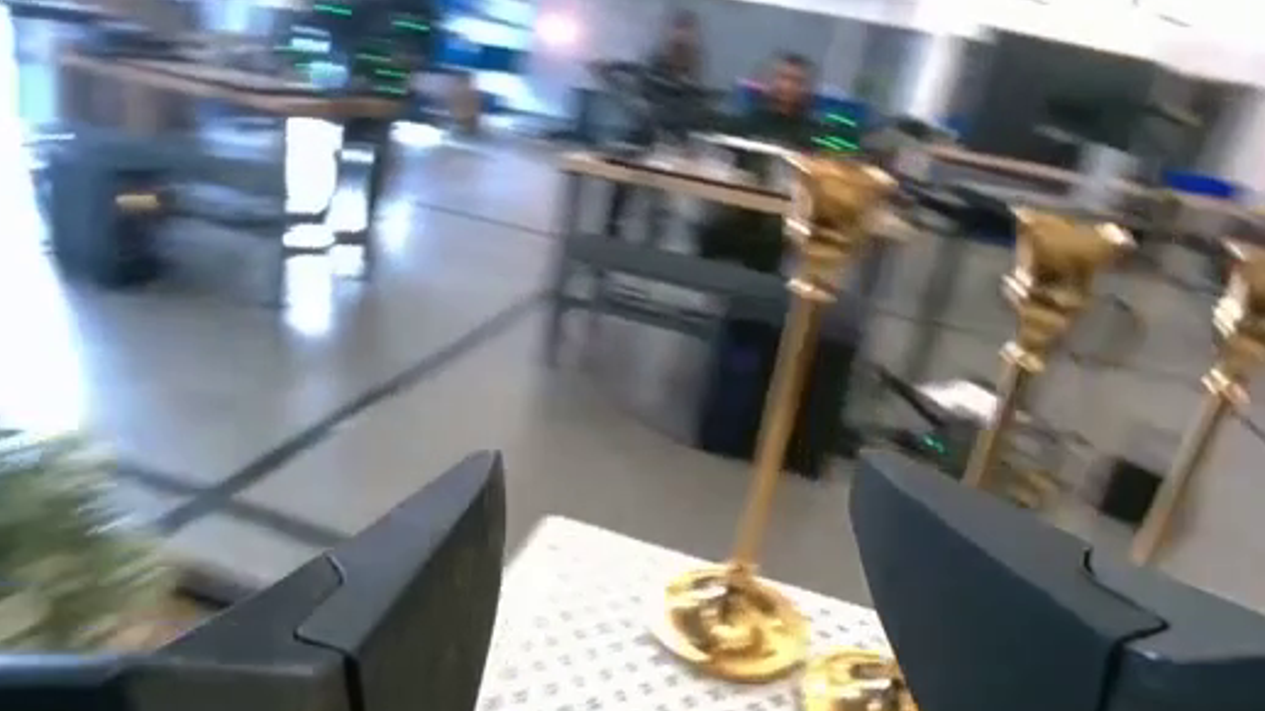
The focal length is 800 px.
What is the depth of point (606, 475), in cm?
258.2
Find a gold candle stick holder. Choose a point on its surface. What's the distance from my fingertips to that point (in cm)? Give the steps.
Where the fingertips would meet: pixel (697, 495), depth ≈ 10.9 cm
Gold candle stick holder: pixel (731, 626), depth ≈ 32.4 cm
Ahead = object depth − fingertip depth = 32.4 − 10.9 = 21.5 cm
Right of the fingertips ≈ 3.5 cm
Down from the fingertips ≈ 9.0 cm
Total distance = √(ahead² + right² + down²) = √(21.5² + 3.5² + 9.0²) = 23.6 cm
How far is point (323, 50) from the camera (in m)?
3.450
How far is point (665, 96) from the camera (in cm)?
347.6
